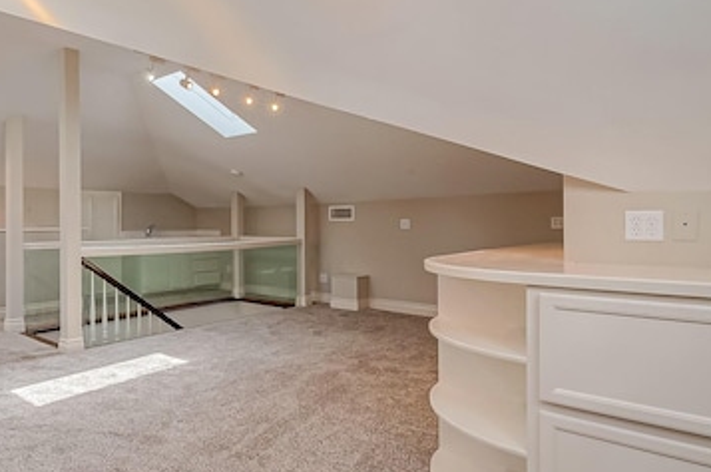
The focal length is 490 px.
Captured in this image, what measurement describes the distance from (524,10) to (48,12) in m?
2.59

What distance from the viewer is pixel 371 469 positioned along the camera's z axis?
2.59 meters

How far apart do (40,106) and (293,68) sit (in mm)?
4449

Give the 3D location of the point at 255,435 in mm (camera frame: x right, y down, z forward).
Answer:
(-613, 1168, 2855)

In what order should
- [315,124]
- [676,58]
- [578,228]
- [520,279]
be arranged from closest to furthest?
[676,58]
[520,279]
[578,228]
[315,124]

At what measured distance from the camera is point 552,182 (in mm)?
6180

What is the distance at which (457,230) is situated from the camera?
6.92 meters

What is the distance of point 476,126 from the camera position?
234cm

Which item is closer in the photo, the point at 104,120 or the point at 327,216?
the point at 104,120

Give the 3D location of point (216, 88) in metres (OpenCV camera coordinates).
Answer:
(-1.52, -1.58, 5.00)

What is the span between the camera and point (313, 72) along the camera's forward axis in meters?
2.34

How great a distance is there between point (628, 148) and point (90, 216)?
786cm

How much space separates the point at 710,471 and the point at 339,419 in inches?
73.2

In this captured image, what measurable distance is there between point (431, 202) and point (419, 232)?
439 millimetres

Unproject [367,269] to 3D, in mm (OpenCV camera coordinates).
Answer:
(69, 495, 7572)

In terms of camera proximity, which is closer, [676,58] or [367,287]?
[676,58]

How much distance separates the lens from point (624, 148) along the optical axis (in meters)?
2.18

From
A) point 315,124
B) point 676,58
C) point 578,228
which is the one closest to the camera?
point 676,58

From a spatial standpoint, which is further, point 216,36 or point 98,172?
point 98,172

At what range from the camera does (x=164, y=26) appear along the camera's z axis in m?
2.35

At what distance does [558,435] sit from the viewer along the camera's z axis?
79.8 inches

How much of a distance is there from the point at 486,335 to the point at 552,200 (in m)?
4.26

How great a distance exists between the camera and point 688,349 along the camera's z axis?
1.86 meters
